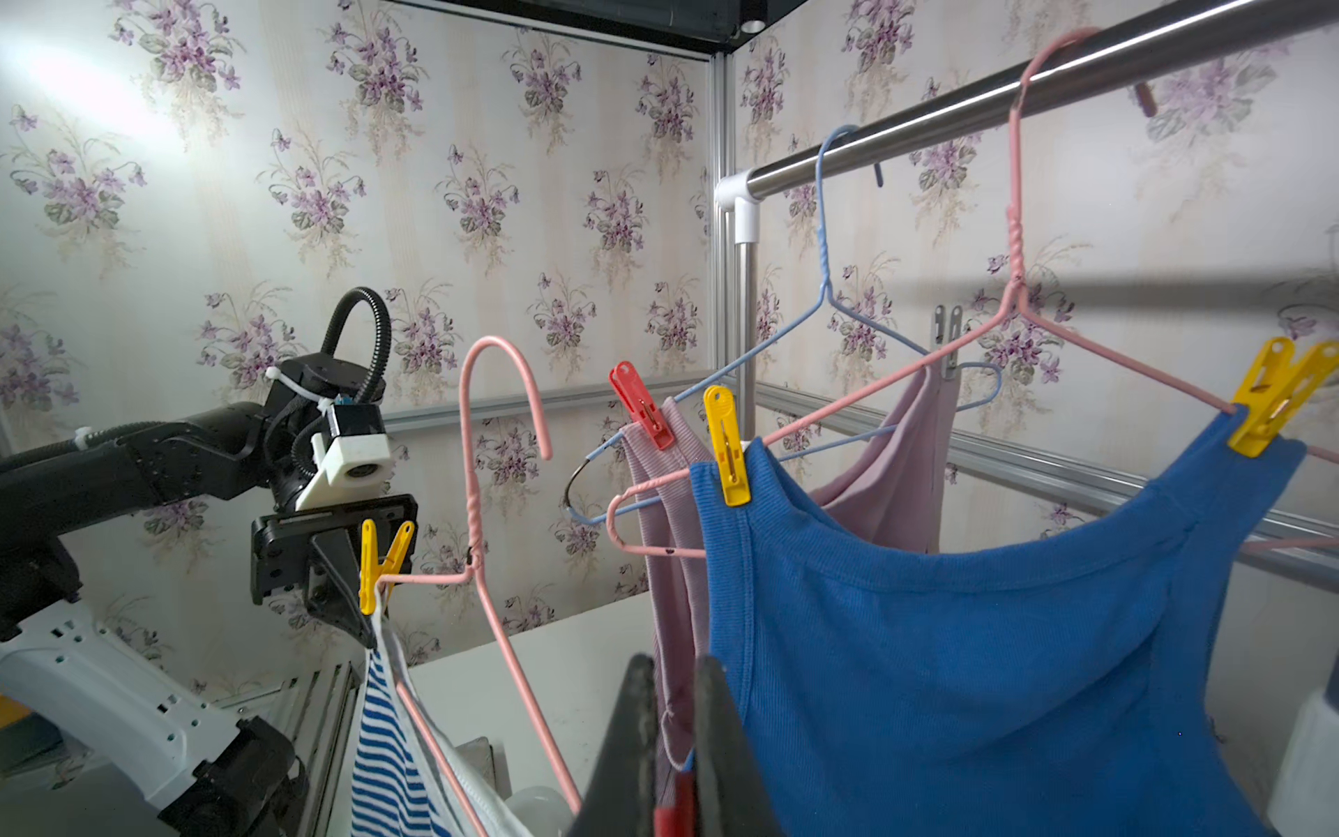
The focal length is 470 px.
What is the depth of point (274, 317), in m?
0.668
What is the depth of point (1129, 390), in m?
0.443
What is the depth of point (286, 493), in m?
0.372
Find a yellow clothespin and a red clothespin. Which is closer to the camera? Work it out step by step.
Yellow clothespin: pixel (718, 399), depth ≈ 23.8 cm
Red clothespin: pixel (625, 381), depth ≈ 29.2 cm
Depths: 23.8 < 29.2
Closer to the camera: yellow clothespin
